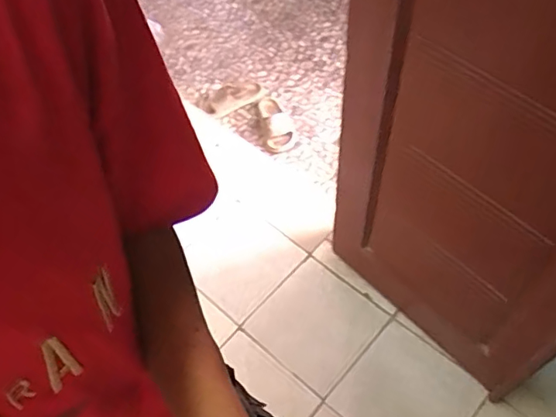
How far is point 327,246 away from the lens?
5.116ft

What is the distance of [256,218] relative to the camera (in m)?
1.622

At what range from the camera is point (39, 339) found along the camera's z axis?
0.252 meters

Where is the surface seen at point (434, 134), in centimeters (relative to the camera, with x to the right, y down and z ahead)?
(26.4, -12.5, 89.0)

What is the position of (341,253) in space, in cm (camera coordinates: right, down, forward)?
(18.3, 13.1, 153.2)

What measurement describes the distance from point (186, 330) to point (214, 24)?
204.6cm

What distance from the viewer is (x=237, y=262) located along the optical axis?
1.542 m

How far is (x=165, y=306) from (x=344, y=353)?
1.081 metres

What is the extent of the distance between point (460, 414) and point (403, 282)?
0.390 m

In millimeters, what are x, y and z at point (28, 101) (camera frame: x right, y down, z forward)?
(-111, -47, 235)

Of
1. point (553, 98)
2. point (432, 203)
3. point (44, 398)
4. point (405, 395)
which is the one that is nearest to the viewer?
point (44, 398)

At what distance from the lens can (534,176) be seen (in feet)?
2.590

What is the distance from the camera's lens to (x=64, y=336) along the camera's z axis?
0.870 ft

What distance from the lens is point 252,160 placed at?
176.9cm

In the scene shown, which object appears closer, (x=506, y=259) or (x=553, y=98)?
(x=553, y=98)

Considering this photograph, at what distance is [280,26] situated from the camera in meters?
2.172

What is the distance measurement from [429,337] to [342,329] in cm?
23.0

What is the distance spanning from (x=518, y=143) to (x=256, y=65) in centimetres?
144.1

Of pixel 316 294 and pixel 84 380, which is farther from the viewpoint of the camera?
pixel 316 294

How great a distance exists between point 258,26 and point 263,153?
2.255 ft

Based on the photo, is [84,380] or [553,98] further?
[553,98]

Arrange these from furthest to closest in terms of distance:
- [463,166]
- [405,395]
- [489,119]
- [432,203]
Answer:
[405,395] > [432,203] > [463,166] > [489,119]

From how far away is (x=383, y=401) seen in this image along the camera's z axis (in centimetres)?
145.7
